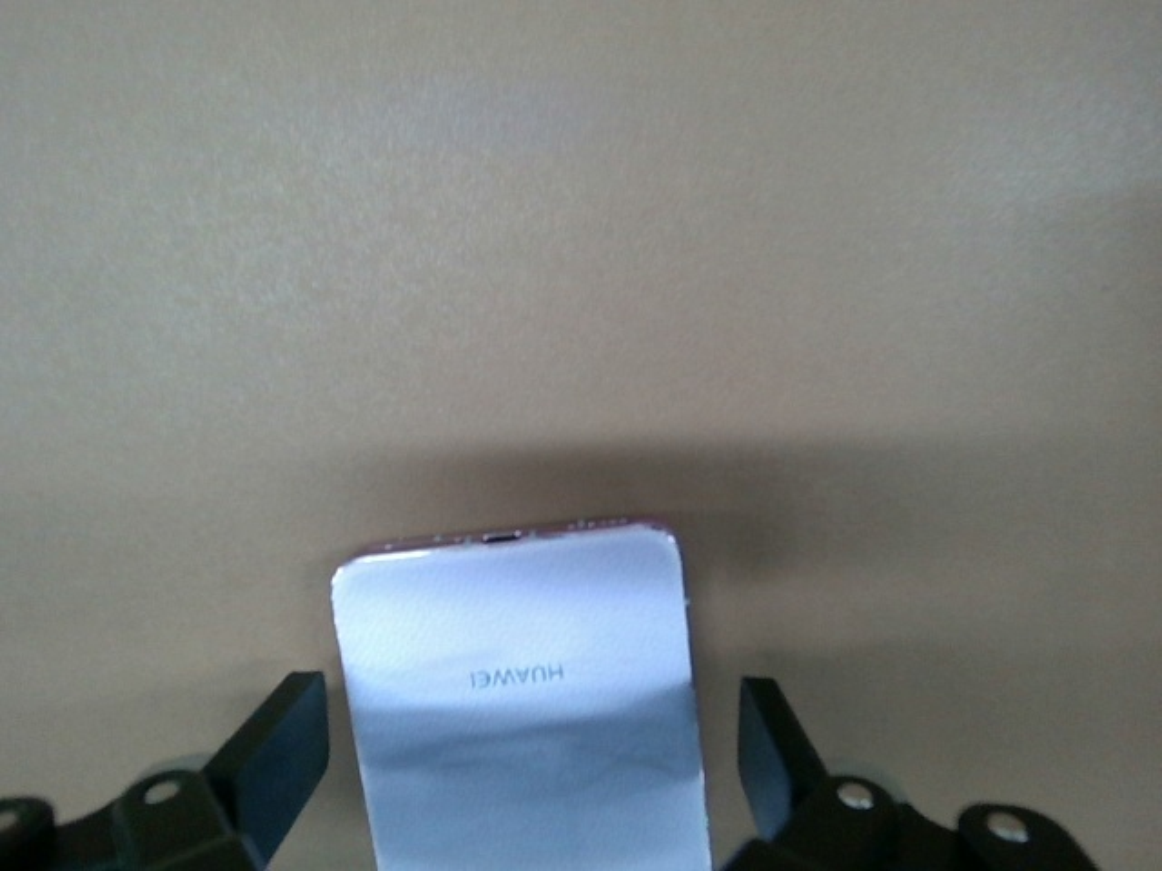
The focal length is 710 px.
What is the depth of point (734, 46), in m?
0.156
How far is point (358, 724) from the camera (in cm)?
14.5
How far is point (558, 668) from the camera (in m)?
0.146
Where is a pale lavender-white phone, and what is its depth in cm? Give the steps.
Position in the image: (518, 661)
Endpoints: (354, 725), (692, 691)
Span in pixels = √((692 - 354)² + (725 - 691)²) = 340 px
Real span ≈ 7.1 cm
Depth = focal length × real span / span in pixels = 710 × 7.1 / 340 = 14.8 cm
